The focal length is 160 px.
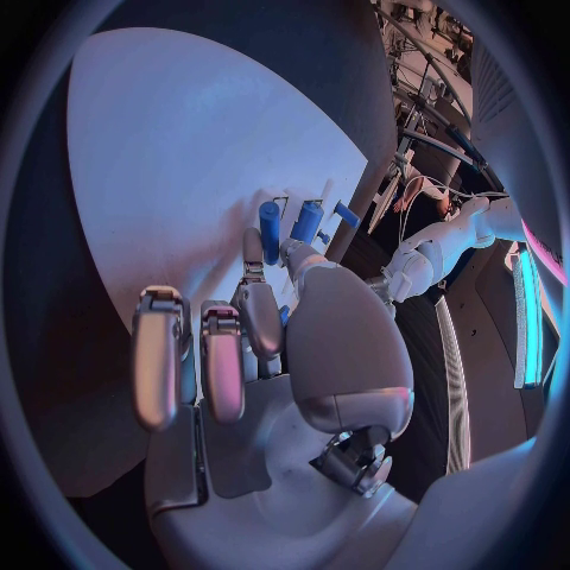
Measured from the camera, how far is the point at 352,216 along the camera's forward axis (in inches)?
8.57

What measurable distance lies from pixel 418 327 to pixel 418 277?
188.6 centimetres

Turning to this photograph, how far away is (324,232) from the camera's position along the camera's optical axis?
265 millimetres

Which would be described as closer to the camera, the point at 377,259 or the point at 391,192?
the point at 391,192

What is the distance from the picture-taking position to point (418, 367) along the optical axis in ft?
3.70

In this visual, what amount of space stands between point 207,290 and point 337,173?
195mm

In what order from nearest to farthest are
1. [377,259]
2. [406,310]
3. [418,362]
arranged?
[418,362] < [406,310] < [377,259]

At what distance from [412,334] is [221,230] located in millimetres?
2011

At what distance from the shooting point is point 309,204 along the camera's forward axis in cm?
14.3

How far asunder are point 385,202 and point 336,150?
1688 mm

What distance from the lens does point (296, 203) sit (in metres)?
0.14

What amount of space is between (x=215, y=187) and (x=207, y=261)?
44mm

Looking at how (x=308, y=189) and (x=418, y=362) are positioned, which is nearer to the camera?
(x=308, y=189)

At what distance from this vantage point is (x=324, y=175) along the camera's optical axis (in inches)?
6.50

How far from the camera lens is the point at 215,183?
8.1 cm

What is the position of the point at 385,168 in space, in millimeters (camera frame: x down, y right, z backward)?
(-332, 373, -439)

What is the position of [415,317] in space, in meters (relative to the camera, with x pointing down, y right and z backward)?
(0.336, 1.685, -1.569)

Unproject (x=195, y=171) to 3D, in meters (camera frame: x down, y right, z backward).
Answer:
(-0.047, -0.044, -0.068)

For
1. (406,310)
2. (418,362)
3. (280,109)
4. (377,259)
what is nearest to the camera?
(280,109)

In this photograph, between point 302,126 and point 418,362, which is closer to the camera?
point 302,126

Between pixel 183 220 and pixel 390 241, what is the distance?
2768 mm

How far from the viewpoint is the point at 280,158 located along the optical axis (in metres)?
0.11

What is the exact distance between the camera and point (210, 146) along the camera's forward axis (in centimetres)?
6.6
